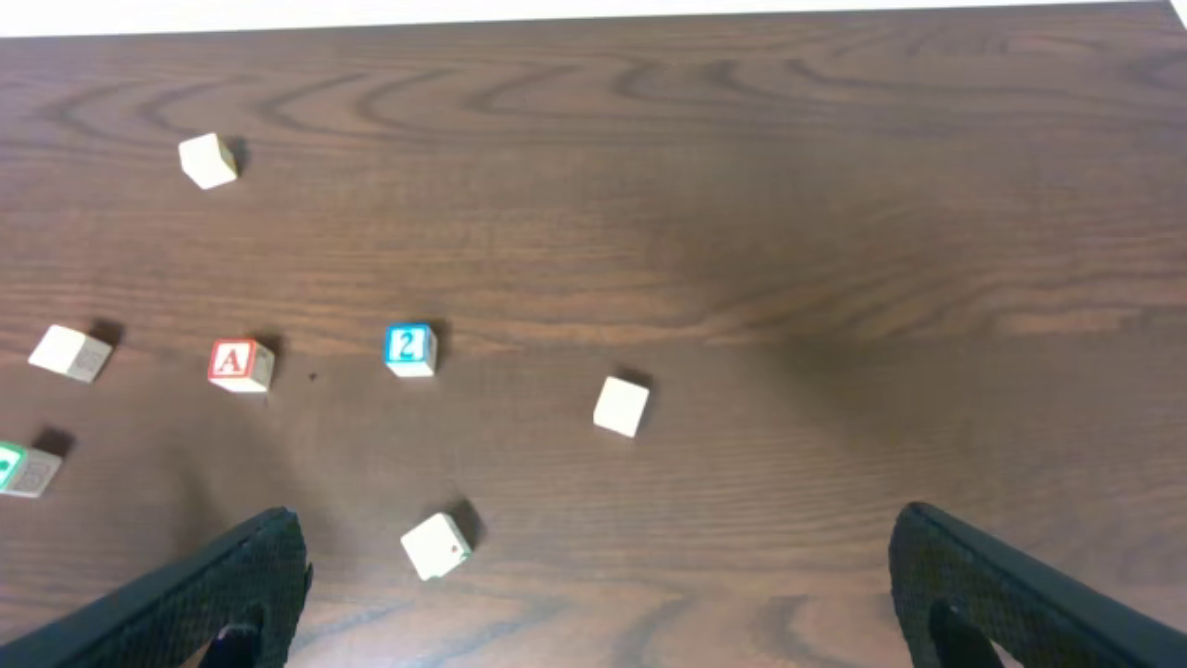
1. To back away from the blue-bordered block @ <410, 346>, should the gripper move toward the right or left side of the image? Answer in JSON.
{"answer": "right"}
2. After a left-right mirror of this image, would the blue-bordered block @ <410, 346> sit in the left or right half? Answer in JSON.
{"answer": "right"}
